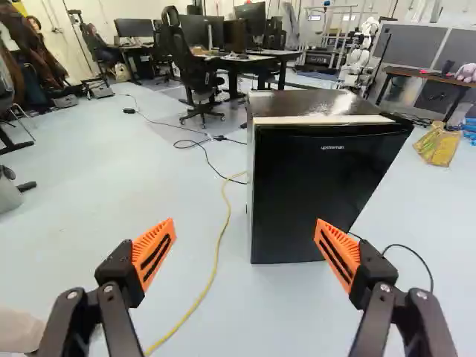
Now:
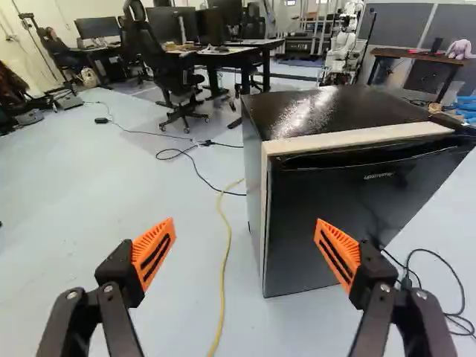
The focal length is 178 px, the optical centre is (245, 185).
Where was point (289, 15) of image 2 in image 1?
[313, 30]
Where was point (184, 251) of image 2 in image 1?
[189, 221]
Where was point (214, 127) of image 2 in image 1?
[228, 125]
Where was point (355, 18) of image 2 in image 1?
[369, 37]
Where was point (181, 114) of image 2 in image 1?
[200, 111]
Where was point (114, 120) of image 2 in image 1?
[140, 111]
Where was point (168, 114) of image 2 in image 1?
[188, 110]
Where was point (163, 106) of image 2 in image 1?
[185, 103]
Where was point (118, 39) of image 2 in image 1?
[151, 40]
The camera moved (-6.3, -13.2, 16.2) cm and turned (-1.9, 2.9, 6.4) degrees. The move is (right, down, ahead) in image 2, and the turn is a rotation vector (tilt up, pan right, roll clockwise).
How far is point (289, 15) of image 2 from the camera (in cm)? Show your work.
In image 1: (313, 30)
Lens distortion: small
Without the rotation = (313, 30) rotated by (1.9, -2.9, -6.4) degrees = (287, 16)
Parallax in x = 287 − 289 = -2 px, too small to triangulate
Depth by eye ≈ 485.6 cm
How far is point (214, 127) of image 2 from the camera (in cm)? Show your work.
In image 1: (228, 125)
Lens distortion: small
Without the rotation = (228, 125) rotated by (1.9, -2.9, -6.4) degrees = (212, 121)
Parallax in y = 121 − 127 = -6 px, too small to triangulate
Depth by eye ≈ 229.9 cm
